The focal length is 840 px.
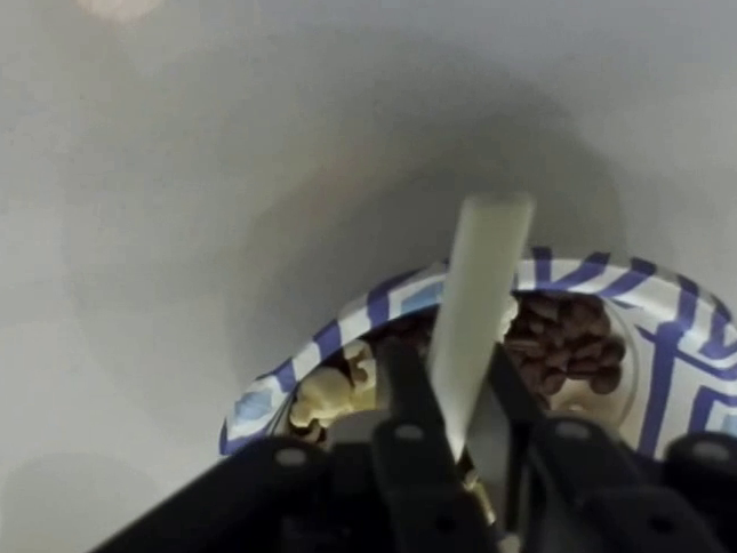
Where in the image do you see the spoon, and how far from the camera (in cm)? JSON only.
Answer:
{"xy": [480, 281], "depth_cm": 15.3}

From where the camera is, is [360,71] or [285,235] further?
[285,235]

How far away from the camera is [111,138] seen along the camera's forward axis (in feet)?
0.649

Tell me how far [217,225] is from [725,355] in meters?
0.131

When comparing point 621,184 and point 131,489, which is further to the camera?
point 131,489

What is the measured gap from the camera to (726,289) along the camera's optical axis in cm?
24.9

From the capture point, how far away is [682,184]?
22.4cm

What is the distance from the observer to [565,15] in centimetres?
19.3

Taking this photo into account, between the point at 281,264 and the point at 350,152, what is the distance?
0.124 feet

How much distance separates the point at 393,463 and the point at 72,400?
15.9cm

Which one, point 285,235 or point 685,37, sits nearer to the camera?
point 685,37

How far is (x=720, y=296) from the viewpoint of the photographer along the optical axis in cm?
25.0

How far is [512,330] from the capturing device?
239 millimetres

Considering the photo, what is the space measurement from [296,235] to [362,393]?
51 mm

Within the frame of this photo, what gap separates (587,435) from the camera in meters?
0.130

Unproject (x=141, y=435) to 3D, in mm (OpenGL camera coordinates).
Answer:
(-72, -51, -259)

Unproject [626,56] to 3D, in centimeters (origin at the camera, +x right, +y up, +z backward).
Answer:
(5.9, 5.1, -20.1)

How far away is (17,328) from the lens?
229mm
